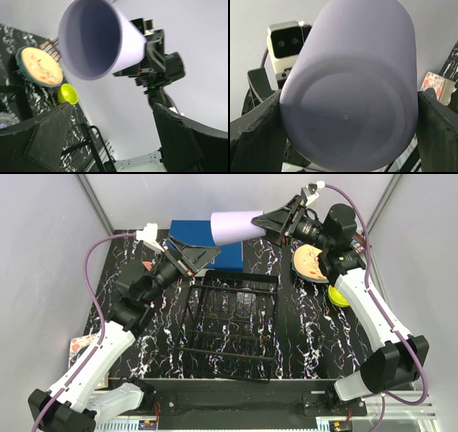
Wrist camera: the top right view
The range from the camera to the surface at [392, 67] is 109 mm.
The range from the camera to the surface at [431, 2] is 779 mm.
The range from the camera to the surface at [360, 9] is 141 mm.
The range from the camera to the surface at [438, 116] is 101 mm.
The range from the camera to the surface at [383, 26] is 129 mm.
The range from the camera to the surface at [259, 136] is 97 mm.
The segment joining the surface at [392, 67] and the surface at [383, 26] has a length of 28 mm.
The surface at [262, 32] sits 784 mm from the camera.
